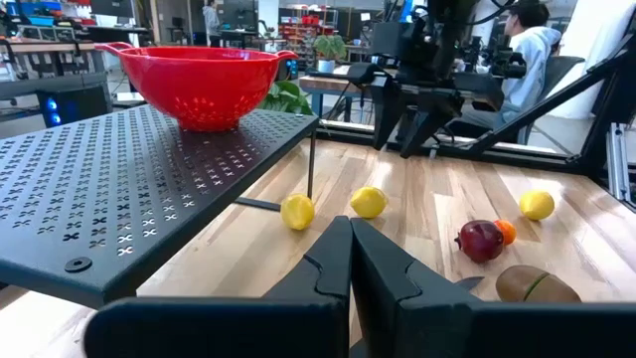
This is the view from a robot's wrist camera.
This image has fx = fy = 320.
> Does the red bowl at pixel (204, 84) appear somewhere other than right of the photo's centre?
Yes
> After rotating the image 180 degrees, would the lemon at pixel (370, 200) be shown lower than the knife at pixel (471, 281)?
Yes
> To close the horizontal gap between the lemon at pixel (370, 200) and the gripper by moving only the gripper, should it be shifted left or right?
Right
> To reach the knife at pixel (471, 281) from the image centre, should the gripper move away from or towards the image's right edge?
Towards
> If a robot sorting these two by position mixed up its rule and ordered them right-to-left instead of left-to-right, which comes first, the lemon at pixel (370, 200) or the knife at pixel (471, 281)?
The knife
